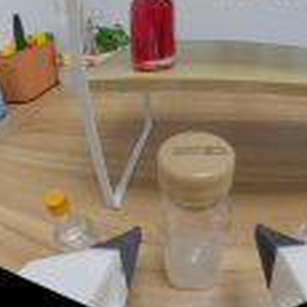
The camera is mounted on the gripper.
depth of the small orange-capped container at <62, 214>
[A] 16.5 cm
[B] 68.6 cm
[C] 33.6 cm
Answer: A
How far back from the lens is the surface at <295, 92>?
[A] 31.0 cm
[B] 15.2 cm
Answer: B
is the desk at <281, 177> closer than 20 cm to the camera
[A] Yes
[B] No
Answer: B
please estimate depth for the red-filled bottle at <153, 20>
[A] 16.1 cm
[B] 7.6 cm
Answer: A
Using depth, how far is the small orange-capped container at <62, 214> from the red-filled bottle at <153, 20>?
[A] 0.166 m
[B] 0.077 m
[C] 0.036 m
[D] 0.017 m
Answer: A
